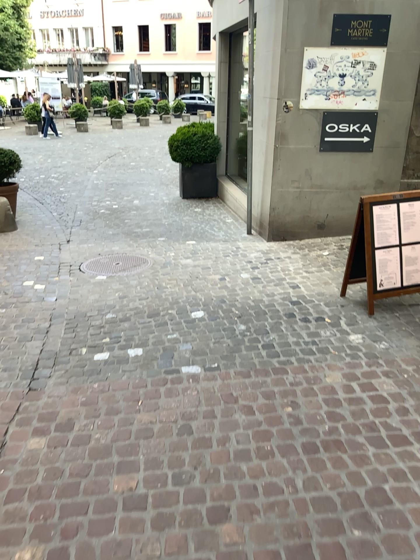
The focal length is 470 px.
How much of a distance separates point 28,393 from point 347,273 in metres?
2.42

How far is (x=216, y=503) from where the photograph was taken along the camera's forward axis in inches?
71.3

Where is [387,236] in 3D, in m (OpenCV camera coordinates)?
(1.30, -0.27, 3.40)

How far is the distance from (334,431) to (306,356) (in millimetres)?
703

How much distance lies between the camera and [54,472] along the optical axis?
2.01 meters

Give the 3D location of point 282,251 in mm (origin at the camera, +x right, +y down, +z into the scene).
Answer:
(762, -233, 4871)

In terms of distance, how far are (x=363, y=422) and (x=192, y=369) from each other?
1.00 m

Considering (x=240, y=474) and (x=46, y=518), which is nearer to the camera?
(x=46, y=518)

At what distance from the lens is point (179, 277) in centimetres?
424

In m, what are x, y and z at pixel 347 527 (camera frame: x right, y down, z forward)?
(0.50, 0.92, 1.69)

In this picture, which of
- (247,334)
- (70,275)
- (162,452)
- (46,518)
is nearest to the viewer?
(46,518)

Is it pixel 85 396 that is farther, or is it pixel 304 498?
pixel 85 396

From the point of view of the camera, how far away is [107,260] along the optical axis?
15.6ft

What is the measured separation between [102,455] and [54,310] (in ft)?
5.77

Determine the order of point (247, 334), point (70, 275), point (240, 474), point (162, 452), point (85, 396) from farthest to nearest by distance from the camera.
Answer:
point (70, 275) → point (247, 334) → point (85, 396) → point (162, 452) → point (240, 474)

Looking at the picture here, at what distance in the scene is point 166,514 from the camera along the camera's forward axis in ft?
5.82

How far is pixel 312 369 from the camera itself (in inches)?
106

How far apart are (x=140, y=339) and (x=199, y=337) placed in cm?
40

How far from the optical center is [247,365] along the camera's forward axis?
2.79m

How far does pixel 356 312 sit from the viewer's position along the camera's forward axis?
3443 millimetres

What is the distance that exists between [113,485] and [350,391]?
1292 millimetres

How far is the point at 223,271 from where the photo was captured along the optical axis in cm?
436

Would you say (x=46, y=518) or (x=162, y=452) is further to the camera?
(x=162, y=452)
